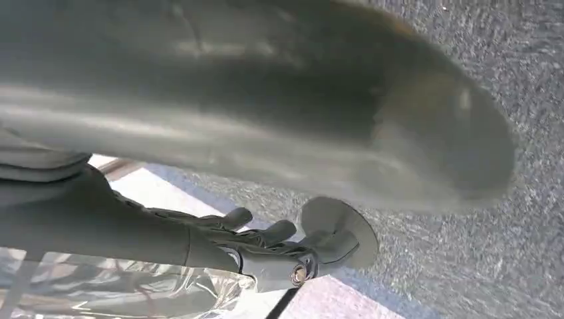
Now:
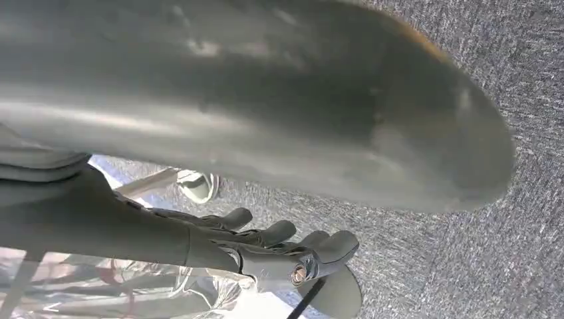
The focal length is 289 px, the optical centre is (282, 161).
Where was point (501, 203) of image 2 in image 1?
[523, 127]
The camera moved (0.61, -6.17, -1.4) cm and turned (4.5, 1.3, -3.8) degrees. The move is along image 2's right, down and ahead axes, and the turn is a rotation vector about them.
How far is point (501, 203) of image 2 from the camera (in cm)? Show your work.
Match in image 1: (523, 127)
Lens distortion: small
Corrected for the turn = (523, 127) rotated by (-4.5, -1.3, 3.8) degrees = (512, 166)
Disparity in y = 166 − 203 = -37 px
Pixels from centre = 166 − 161 = 5 px
Depth = (focal length × move down − pixels from centre × move ahead) ÷ disparity = (289 × (-6.17) − 5 × (-1.4)) ÷ (-37) = (-1783.13 − (-7)) ÷ (-37) = -1776.13 ÷ (-37) = 48.0 cm
